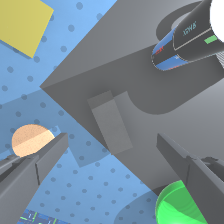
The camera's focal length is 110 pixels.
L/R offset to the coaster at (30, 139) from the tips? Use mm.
From here, 170 mm to the left.
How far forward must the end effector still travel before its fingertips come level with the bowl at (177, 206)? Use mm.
The bowl at (177, 206) is 102 mm ahead.
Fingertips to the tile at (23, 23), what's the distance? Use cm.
I estimate 25.0 cm.
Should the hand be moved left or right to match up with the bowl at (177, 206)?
Right, as far as I can tell.
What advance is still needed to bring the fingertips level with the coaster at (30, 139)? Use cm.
Estimated 9.4 cm.
